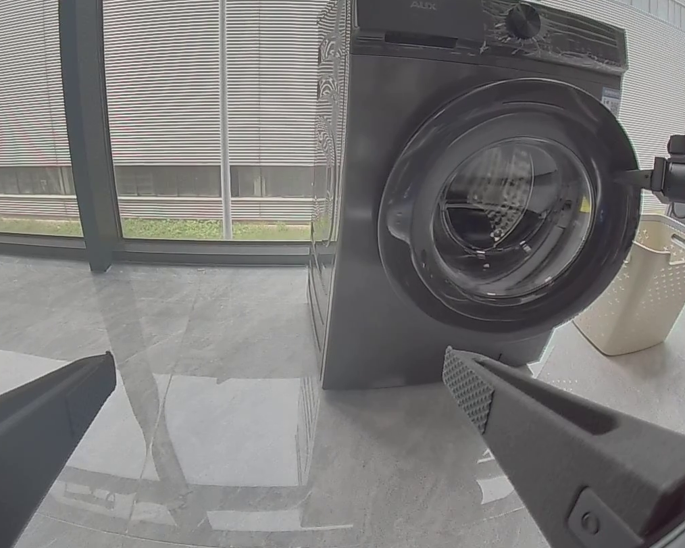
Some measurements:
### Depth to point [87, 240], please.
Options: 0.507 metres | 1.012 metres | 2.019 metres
1.012 metres

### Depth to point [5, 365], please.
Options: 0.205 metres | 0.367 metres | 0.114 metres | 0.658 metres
0.658 metres

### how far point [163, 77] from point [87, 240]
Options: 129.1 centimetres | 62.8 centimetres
62.8 centimetres

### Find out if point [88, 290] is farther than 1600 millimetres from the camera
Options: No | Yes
No

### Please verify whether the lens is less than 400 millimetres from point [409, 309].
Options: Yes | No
No

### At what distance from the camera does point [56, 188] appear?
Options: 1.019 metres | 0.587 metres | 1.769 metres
1.019 metres

